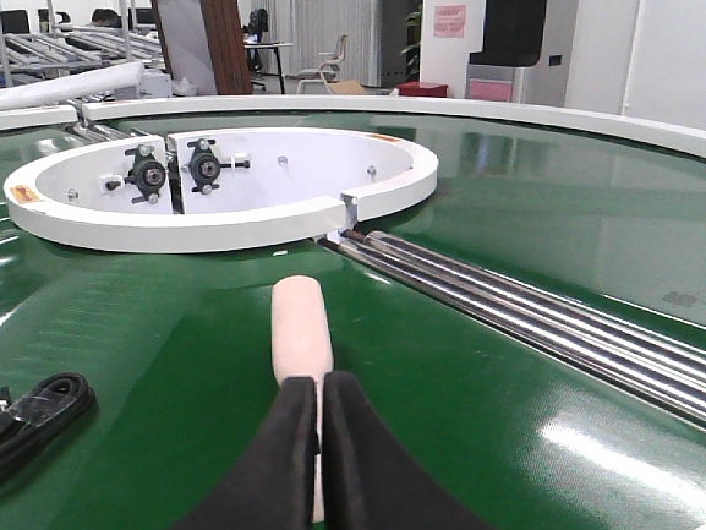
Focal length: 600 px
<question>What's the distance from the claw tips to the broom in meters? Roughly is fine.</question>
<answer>Approximately 0.28 meters.</answer>
